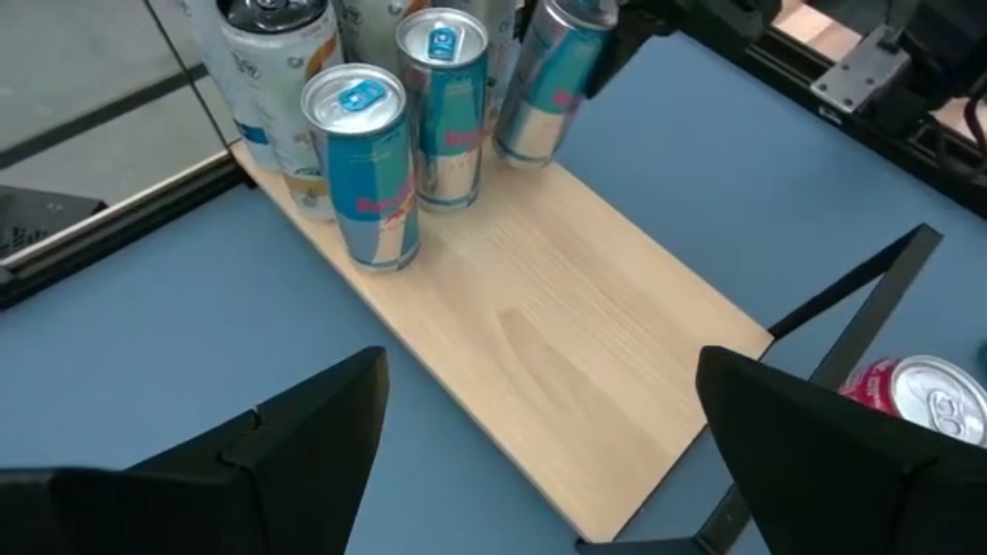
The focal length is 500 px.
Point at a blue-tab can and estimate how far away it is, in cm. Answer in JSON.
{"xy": [355, 99], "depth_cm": 25.5}
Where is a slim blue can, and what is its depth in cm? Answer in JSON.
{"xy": [574, 23], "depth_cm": 27.5}
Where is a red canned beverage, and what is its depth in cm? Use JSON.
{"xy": [916, 387], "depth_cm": 26.3}
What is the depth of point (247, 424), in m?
0.07
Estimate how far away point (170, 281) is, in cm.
38.8
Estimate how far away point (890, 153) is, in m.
0.53
